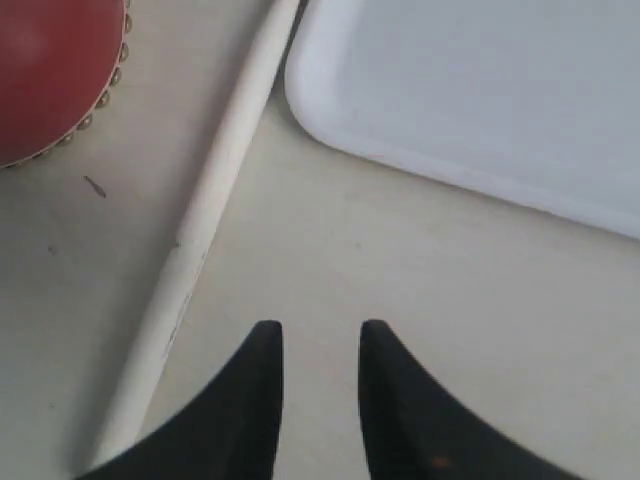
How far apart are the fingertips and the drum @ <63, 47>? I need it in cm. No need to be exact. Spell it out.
Fourteen centimetres.
